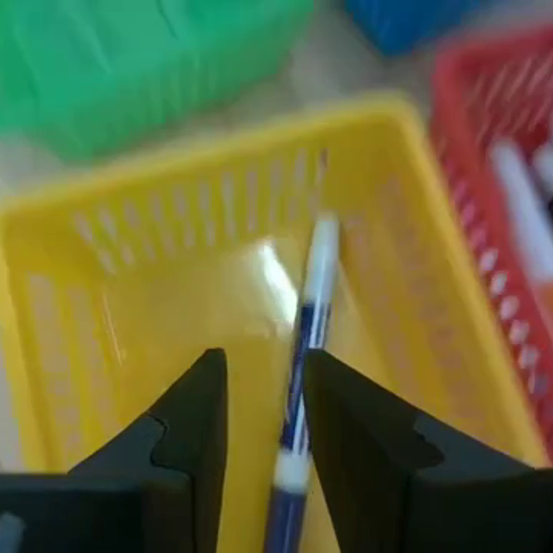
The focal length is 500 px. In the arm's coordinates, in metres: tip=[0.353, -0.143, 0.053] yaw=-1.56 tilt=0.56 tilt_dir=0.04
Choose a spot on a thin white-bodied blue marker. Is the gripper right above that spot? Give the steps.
Thin white-bodied blue marker: at (311, 326)
Going straight down, the gripper lands at: (250, 370)
Offset right in the image ≈ 0.019 m
Offset up in the image ≈ 0.014 m
Image right, in the arm's axes = (cos(yaw), sin(yaw)) = (cos(-1.56), sin(-1.56)) = (0.011, -1.000)
Image up, in the arm's axes = (-sin(yaw), cos(yaw)) = (1.000, 0.011)
Move = offset right × image right + offset up × image up = 0.019 × (0.011, -1.000) + 0.014 × (1.000, 0.011) = (0.014, -0.019) m
New position = tip + move = (0.353, -0.143) + (0.014, -0.019) = (0.367, -0.162) m
Length of the move = √(0.014² + (-0.019)²) = 0.024 m
Lined up (within 0.02 m)? 0.024 ≥ 0.02, so no
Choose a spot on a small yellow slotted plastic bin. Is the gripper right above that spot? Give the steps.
Small yellow slotted plastic bin: at (246, 292)
Going straight down, the gripper lands at: (250, 370)
Offset right in the image ≈ -0.001 m
Offset up in the image ≈ 0.026 m
Image right, in the arm's axes = (cos(yaw), sin(yaw)) = (cos(-1.56), sin(-1.56)) = (0.011, -1.000)
Image up, in the arm's axes = (-sin(yaw), cos(yaw)) = (1.000, 0.011)
Move = offset right × image right + offset up × image up = -0.001 × (0.011, -1.000) + 0.026 × (1.000, 0.011) = (0.026, 0.001) m
New position = tip + move = (0.353, -0.143) + (0.026, 0.001) = (0.379, -0.142) m
Length of the move = √(0.026² + 0.001²) = 0.026 m
Lined up (within 0.02 m)? 0.026 ≥ 0.02, so no
